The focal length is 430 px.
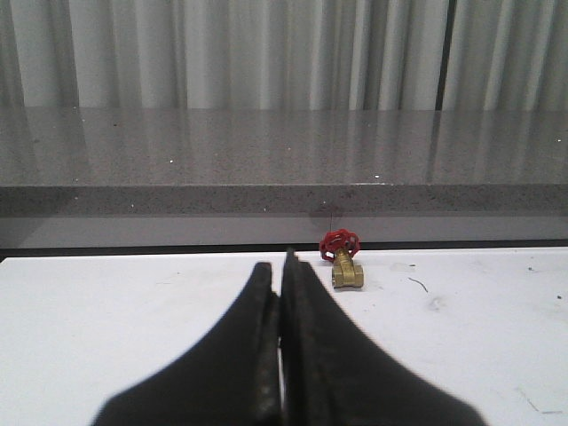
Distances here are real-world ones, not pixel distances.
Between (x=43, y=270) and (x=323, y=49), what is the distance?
841mm

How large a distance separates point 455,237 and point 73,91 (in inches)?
39.60

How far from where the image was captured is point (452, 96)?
1.18 meters

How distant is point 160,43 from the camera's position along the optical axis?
3.640 ft

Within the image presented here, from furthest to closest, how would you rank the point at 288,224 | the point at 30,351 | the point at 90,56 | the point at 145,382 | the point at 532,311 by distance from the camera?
the point at 90,56 → the point at 288,224 → the point at 532,311 → the point at 30,351 → the point at 145,382

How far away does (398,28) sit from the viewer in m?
1.11

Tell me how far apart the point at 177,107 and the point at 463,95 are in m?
0.78

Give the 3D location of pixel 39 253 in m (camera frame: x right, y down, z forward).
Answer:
(-0.320, 0.078, 0.572)

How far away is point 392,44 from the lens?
112.5cm

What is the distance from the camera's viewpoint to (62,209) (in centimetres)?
55.2

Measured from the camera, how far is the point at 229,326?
8.7 centimetres

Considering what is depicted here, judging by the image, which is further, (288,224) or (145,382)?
(288,224)

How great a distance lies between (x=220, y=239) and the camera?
58.5cm

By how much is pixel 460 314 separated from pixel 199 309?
0.899 ft

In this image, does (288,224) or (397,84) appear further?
(397,84)

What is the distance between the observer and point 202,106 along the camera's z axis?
1.15m

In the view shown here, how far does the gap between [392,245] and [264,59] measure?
680 millimetres

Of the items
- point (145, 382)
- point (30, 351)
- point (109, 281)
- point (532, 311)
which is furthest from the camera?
point (109, 281)

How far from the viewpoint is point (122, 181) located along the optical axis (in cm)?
56.1

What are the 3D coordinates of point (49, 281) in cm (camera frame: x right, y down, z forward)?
(-27.2, 10.2, 50.7)

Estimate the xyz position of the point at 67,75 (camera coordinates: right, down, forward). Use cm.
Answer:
(-55.8, -30.1, 112.6)

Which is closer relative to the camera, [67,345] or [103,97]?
[67,345]

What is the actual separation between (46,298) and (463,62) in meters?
1.10
